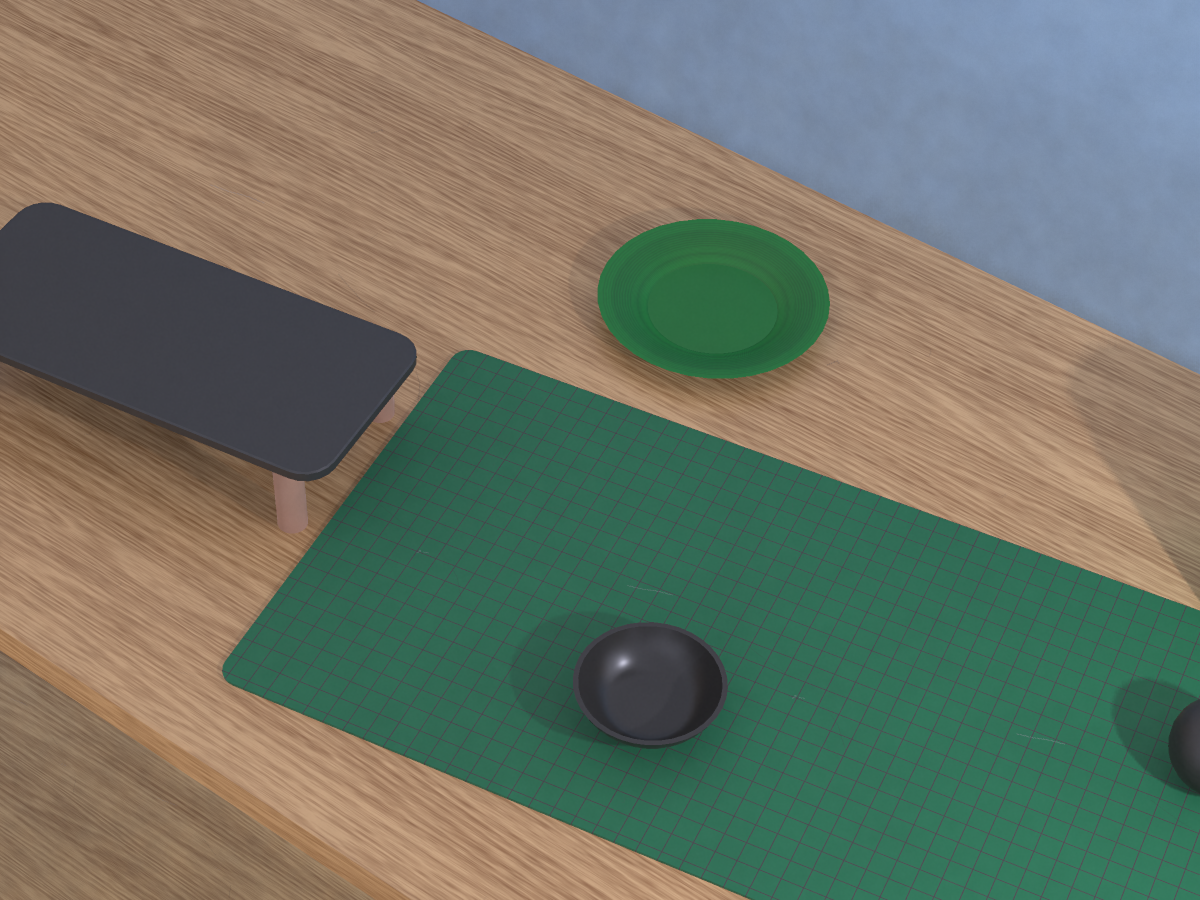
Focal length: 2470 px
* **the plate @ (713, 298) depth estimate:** 1.6 meters
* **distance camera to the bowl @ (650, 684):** 1.4 meters
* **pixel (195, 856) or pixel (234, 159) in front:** pixel (234, 159)
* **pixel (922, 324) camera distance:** 1.6 meters
